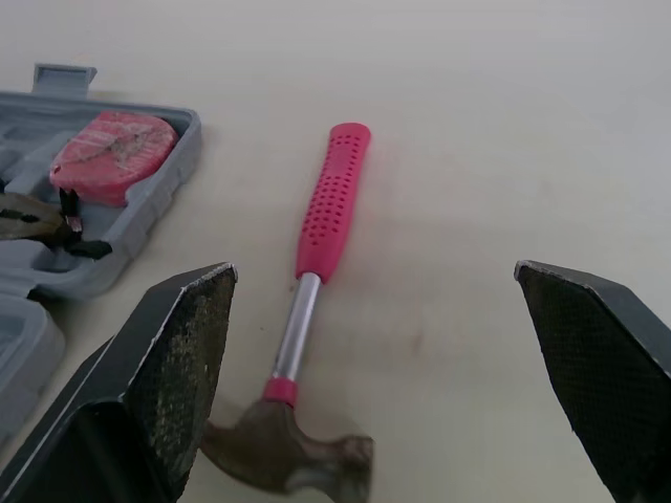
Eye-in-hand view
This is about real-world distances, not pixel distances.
* **the spot at pixel (95,249) / the spot at pixel (18,230) distance:** 5 cm
* **which farther the spot at pixel (68,351) or the spot at pixel (61,115):** The spot at pixel (61,115)
* **the spot at pixel (609,439) depth (from camera):** 7 cm
* **closer to viewer the spot at pixel (95,249) vs the spot at pixel (33,156):** The spot at pixel (95,249)
* **depth at the spot at pixel (18,230):** 18 cm
